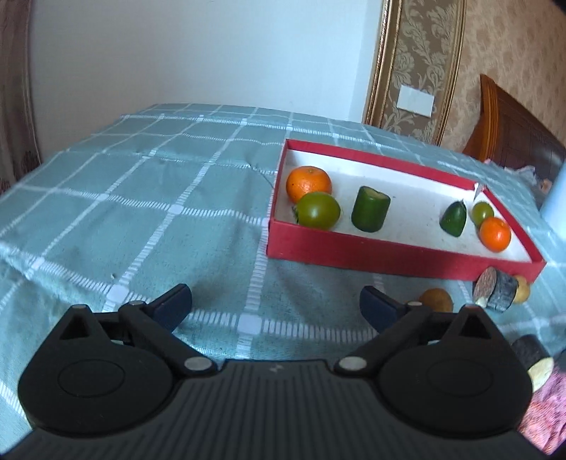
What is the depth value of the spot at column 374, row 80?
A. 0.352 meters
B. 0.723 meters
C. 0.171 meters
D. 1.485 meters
B. 0.723 meters
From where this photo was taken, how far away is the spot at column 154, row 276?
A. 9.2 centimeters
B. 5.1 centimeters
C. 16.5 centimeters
C. 16.5 centimeters
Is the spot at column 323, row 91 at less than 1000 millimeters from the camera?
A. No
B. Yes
B. Yes
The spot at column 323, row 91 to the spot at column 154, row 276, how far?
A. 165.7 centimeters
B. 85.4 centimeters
B. 85.4 centimeters
